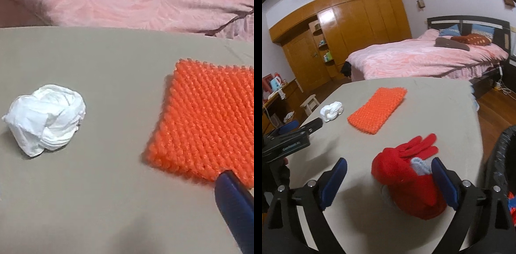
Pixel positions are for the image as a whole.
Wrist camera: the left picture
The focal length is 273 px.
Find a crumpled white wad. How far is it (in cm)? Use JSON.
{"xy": [46, 119], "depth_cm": 21.0}
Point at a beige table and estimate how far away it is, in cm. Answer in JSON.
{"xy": [88, 237], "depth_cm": 16.8}
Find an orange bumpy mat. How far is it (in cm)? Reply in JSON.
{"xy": [210, 122], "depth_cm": 23.6}
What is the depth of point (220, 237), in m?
0.161
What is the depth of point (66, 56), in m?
0.367
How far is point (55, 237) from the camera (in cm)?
16.8
